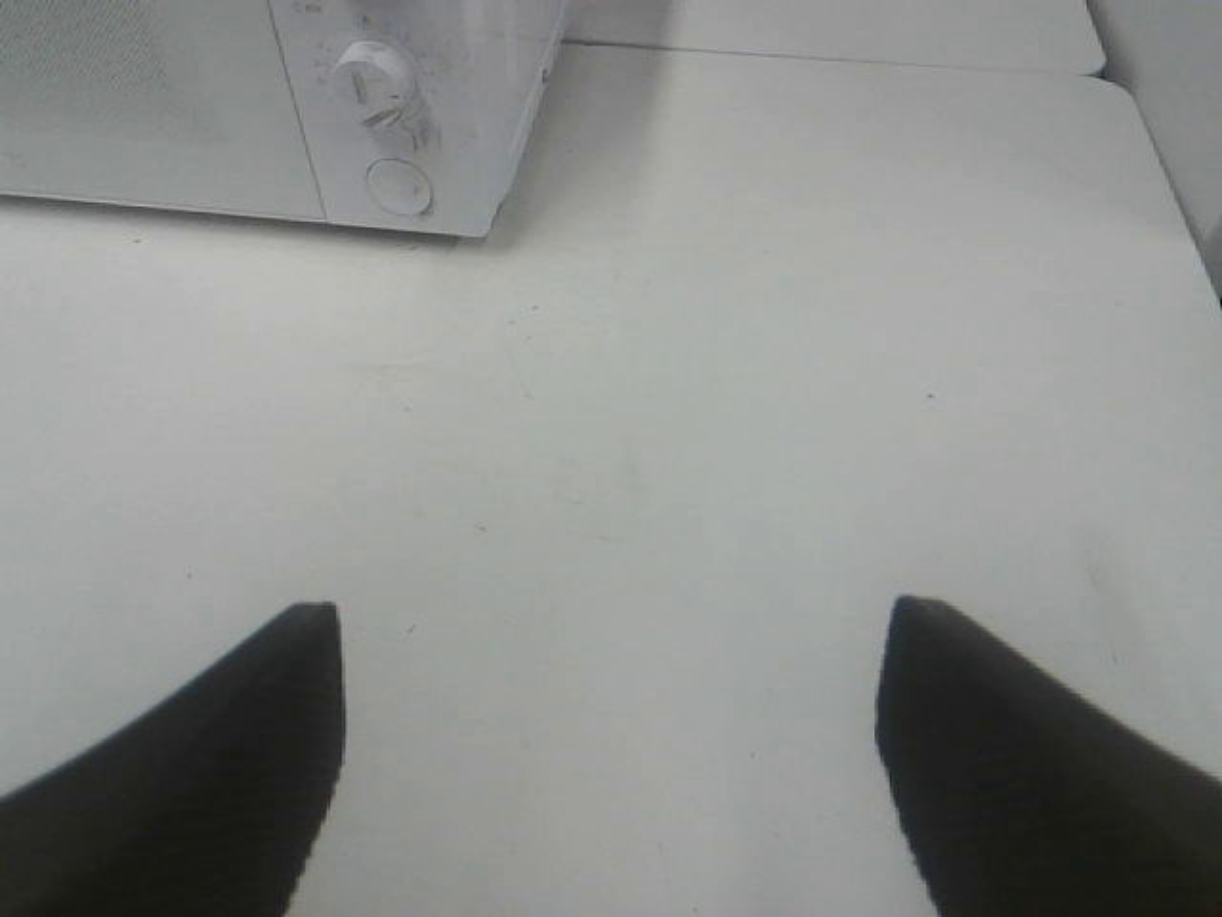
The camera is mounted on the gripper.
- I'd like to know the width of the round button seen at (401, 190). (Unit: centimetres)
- 3.3 centimeters
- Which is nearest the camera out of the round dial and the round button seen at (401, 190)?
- the round dial
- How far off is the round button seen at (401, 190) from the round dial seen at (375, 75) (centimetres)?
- 7.6 centimeters
